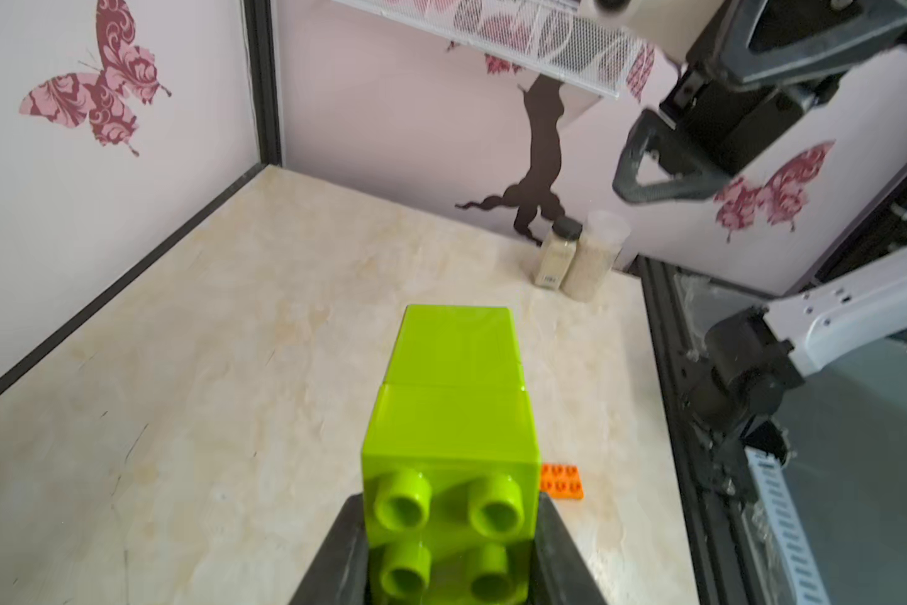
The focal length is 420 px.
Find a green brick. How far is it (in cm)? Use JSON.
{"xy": [450, 456], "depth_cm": 7.3}
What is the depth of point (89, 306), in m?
0.53
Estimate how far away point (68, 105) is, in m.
0.45
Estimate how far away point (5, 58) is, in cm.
39.0
